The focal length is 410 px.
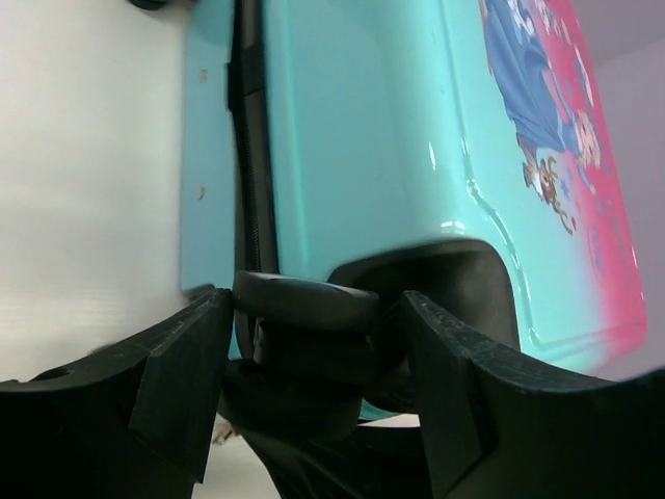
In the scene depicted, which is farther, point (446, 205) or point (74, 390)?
point (446, 205)

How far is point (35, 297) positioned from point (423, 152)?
9.69 inches

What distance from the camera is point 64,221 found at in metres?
0.268

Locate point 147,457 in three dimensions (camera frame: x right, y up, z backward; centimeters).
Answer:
(-3.8, -4.1, -8.1)

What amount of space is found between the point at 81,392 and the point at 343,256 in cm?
12.4

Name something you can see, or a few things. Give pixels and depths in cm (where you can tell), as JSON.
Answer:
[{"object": "teal shell", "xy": [364, 125]}, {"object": "black wheel", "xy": [307, 301], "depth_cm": 14.0}]

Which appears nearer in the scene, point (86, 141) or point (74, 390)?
point (74, 390)

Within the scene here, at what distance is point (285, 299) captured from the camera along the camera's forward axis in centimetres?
14.0

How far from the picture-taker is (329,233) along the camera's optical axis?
6.95 inches

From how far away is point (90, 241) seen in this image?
27.7 centimetres

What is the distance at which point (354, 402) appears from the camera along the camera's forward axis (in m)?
0.147

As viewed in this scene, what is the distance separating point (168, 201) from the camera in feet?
1.056

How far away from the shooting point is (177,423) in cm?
9.7

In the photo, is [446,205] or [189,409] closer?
[189,409]

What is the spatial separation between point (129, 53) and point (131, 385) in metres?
0.336

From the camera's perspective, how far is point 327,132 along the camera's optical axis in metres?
0.184

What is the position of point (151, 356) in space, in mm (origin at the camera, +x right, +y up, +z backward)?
(-39, -21, -86)

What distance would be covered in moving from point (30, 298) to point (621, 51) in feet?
2.880
